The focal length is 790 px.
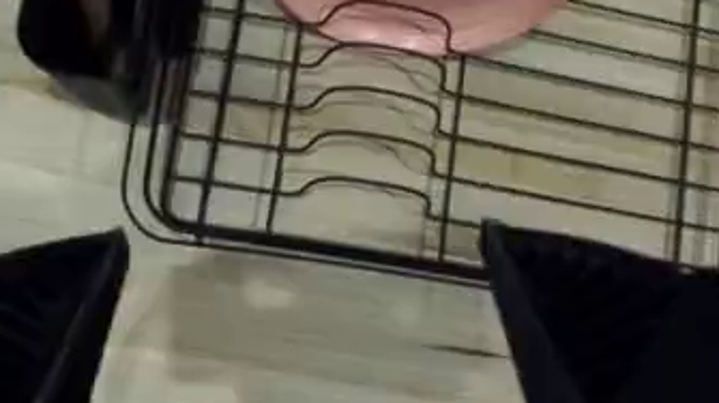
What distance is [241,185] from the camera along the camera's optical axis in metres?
0.485

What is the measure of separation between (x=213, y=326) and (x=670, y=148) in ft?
1.086

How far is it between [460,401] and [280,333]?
0.401ft

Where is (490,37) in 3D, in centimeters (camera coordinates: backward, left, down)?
(-49.5, -8.1, -10.3)

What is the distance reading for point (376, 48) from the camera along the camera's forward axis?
51.4cm

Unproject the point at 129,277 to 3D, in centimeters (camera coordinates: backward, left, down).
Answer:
(-46.6, 13.9, 4.6)

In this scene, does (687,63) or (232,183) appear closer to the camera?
(232,183)

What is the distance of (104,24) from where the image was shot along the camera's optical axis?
0.392 meters

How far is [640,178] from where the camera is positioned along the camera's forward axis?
0.548 meters

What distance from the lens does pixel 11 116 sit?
18.06 inches

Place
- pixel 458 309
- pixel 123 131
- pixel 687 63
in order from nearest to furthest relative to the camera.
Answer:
pixel 123 131 < pixel 458 309 < pixel 687 63

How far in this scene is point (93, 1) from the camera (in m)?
0.380

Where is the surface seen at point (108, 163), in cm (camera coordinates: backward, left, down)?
(-46.9, 15.4, -2.3)

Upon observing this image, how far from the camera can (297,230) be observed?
49.1 centimetres

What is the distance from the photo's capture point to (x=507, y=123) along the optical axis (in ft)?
1.746

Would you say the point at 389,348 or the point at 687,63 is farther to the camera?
the point at 687,63

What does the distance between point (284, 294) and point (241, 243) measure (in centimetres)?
4.2

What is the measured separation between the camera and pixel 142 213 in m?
0.472

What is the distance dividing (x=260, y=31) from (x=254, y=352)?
204 mm

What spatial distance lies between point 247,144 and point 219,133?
0.019 metres

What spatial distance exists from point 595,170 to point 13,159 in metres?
0.375

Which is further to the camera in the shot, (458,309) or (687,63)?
(687,63)

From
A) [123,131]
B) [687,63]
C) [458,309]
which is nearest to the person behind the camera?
[123,131]
